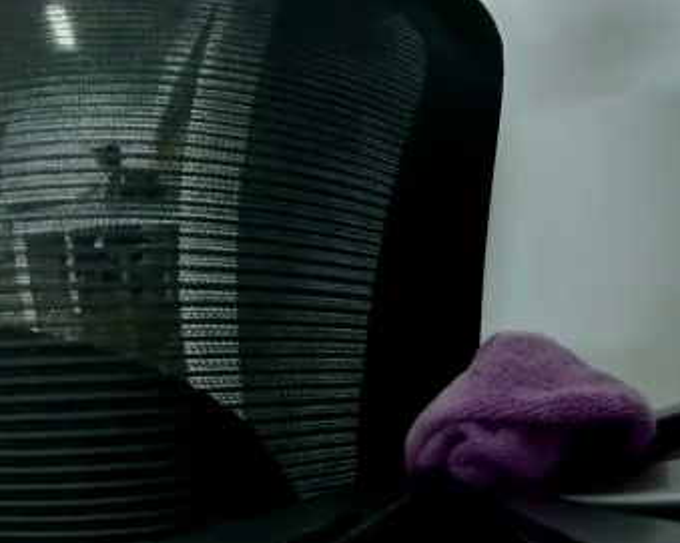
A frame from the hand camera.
Question: Estimate, in the real 3D scene, the distance from the point at x=498, y=409 to the point at x=538, y=431. I need it in inches. Tell me briefly.
Answer: The point at x=498, y=409 and the point at x=538, y=431 are 0.6 in apart.

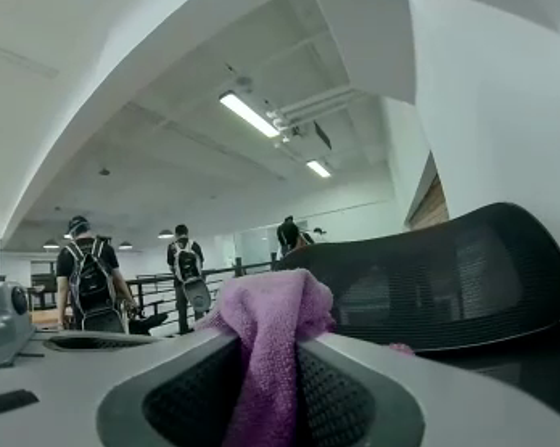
Question: Estimate, in the real 3D scene, the distance from the cloth at x=266, y=396 to the point at x=399, y=57. I need it in inches. Tell me briefly.
Answer: The cloth at x=266, y=396 and the point at x=399, y=57 are 26.9 in apart.

